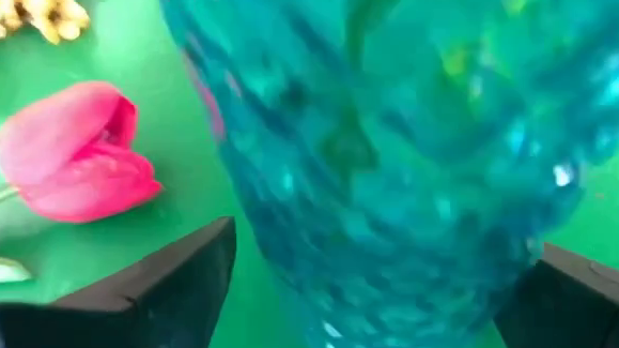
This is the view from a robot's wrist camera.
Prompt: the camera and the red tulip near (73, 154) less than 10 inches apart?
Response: yep

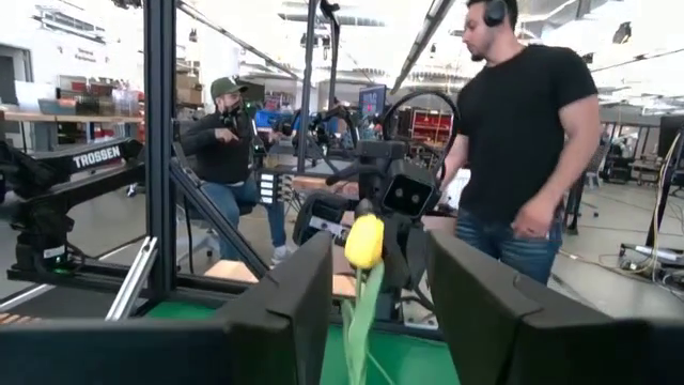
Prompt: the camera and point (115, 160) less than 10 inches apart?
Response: nope

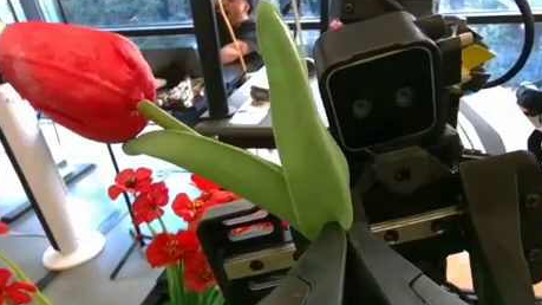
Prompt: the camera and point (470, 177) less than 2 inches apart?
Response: nope

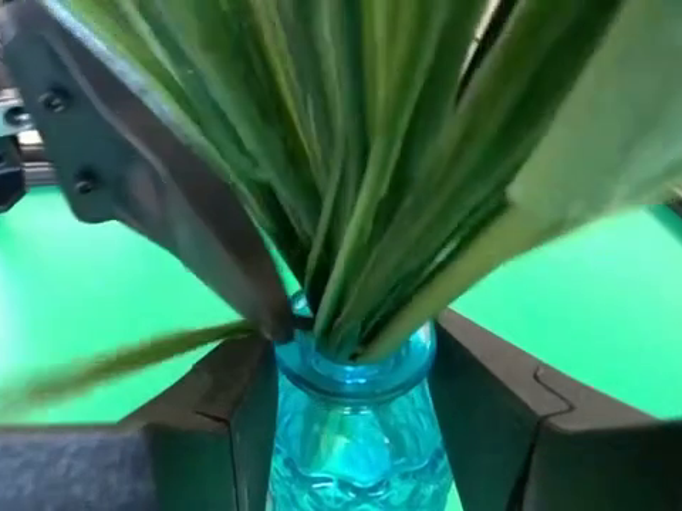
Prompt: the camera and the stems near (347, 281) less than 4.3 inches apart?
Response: yep

